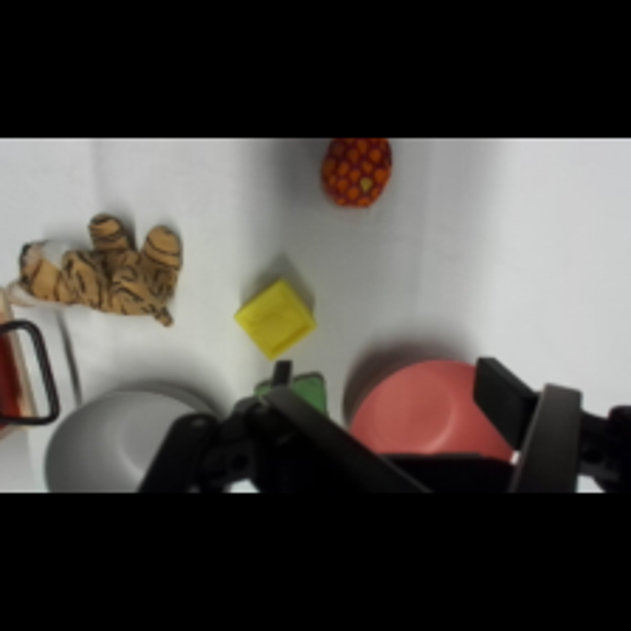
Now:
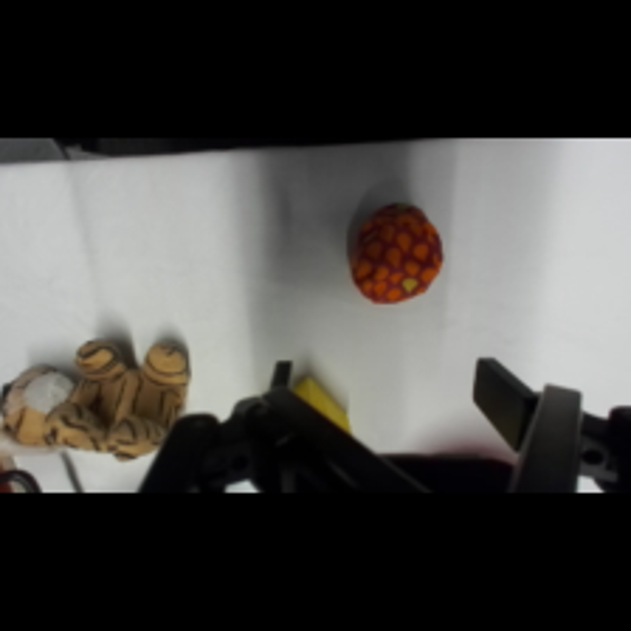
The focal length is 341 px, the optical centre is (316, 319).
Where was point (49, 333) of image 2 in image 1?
[64, 214]
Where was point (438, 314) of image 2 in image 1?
[391, 228]
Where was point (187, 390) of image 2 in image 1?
[178, 275]
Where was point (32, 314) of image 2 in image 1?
[51, 195]
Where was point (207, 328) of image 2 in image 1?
[199, 222]
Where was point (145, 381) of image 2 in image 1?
[143, 257]
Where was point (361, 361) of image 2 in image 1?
[327, 265]
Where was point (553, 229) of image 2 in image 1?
[485, 164]
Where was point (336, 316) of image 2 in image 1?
[308, 222]
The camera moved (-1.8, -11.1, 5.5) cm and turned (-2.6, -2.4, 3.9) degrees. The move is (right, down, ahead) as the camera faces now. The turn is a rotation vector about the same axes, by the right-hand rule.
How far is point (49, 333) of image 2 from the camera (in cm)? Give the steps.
Same point in image 1: (64, 214)
Lens distortion: small
With the camera's turn undone = (64, 214) rotated by (2.6, 2.4, -3.9) degrees = (75, 217)
Disparity in y = 217 - 333 = -116 px
Pixels from centre = 217 - 319 = -102 px
Depth = (focal length * move down - pixels from centre * move ahead) / disparity = (341 * (-11.1) - (-102) * 5.5) / (-116) = (-3785.1 - (-561)) / (-116) = -3224.1 / (-116) = 27.8 cm
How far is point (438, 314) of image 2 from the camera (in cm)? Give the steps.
Same point in image 1: (391, 228)
Lens distortion: small
With the camera's turn undone = (391, 228) rotated by (2.6, 2.4, -3.9) degrees = (400, 205)
Disparity in y = 205 - 314 = -109 px
Pixels from centre = 205 - 319 = -114 px
Depth = (focal length * move down - pixels from centre * move ahead) / disparity = (341 * (-11.1) - (-114) * 5.5) / (-109) = (-3785.1 - (-627)) / (-109) = -3158.1 / (-109) = 29.0 cm
